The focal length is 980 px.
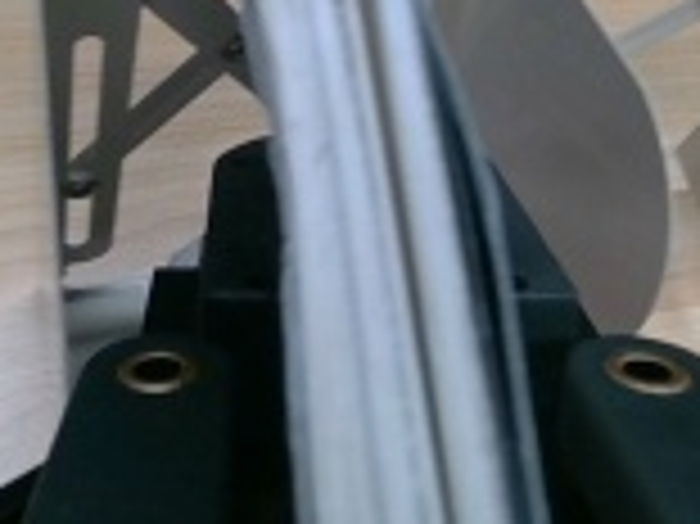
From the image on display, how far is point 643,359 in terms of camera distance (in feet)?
0.267

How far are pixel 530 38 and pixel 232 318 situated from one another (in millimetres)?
146

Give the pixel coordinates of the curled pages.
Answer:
[354, 74]

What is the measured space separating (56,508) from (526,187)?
0.592 feet

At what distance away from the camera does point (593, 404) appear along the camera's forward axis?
0.076 meters

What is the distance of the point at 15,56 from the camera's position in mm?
344

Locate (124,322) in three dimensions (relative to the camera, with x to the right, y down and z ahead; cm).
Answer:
(-7.1, 1.9, 30.4)

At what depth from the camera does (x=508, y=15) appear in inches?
8.60

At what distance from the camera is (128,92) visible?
228 mm

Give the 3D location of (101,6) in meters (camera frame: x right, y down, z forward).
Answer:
(-0.052, -0.053, 0.197)

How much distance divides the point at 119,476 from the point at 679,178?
36.2cm

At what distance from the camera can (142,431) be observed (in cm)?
6.9

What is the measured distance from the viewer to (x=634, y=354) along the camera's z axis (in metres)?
0.082

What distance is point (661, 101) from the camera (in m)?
0.412
